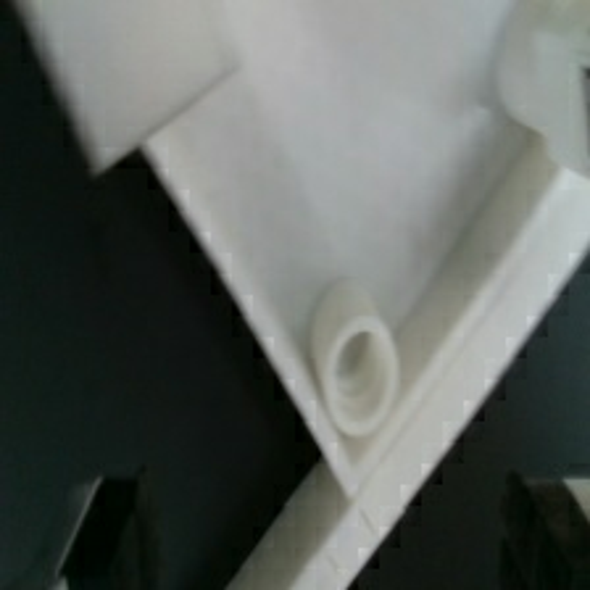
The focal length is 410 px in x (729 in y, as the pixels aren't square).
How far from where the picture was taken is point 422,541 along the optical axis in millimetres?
245

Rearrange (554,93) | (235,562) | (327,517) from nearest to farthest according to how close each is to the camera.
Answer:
(554,93) < (327,517) < (235,562)

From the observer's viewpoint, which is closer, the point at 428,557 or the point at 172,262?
the point at 172,262

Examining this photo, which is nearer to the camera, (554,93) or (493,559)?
(554,93)

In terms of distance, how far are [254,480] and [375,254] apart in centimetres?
8.9

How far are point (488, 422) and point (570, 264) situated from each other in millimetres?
70

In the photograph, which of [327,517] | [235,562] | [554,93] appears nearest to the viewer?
[554,93]

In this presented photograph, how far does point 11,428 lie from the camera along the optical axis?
18.1 centimetres

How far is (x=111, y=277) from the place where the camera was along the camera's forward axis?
0.176 meters

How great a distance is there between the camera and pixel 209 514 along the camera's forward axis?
0.692 feet

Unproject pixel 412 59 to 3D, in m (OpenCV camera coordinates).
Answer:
(0.049, -0.057, 0.181)

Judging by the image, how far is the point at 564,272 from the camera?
0.188 metres

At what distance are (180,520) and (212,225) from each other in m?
0.091

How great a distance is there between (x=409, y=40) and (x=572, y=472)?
0.194 meters

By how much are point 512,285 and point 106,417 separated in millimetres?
184

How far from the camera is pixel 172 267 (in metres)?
0.180

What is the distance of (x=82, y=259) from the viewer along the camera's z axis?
0.172 m

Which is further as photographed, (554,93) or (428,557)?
(428,557)

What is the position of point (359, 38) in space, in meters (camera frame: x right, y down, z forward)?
(0.025, -0.060, 0.175)

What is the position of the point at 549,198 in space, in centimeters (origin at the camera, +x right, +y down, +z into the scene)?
(11.2, -2.3, 18.7)

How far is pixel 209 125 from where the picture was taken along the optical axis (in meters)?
0.169

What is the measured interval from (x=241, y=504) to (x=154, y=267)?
3.25 inches

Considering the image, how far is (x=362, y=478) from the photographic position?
0.195 m
